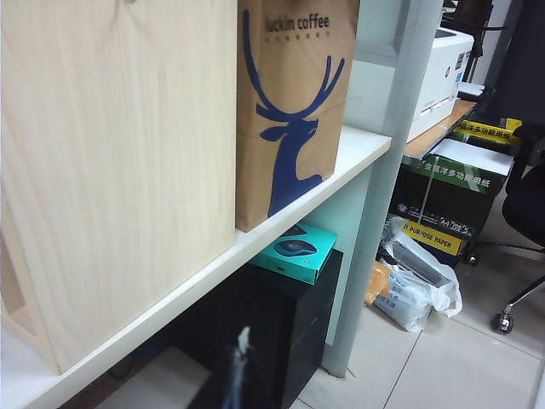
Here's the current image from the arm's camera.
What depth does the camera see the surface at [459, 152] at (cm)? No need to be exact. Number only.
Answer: 129
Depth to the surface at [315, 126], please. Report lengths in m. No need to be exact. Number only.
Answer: 0.48
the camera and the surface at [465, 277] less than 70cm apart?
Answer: no
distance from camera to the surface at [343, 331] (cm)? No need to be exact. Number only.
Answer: 101
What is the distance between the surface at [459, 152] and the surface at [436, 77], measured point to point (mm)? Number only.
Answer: 534
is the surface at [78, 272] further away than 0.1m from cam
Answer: yes
